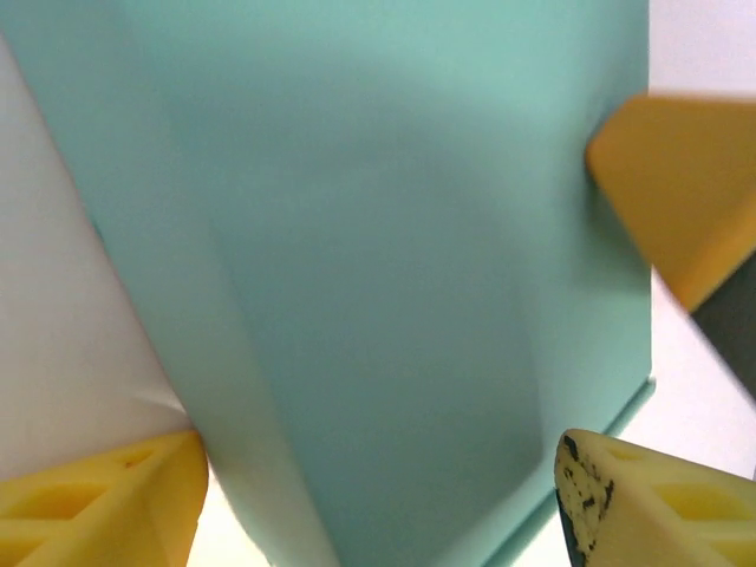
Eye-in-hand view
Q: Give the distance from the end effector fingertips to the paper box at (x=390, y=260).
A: Measured at the fingertips, my distance to the paper box at (x=390, y=260) is 1.7 in.
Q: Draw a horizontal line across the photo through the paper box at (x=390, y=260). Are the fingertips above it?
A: No.
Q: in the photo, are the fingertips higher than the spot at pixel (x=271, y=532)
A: Yes.
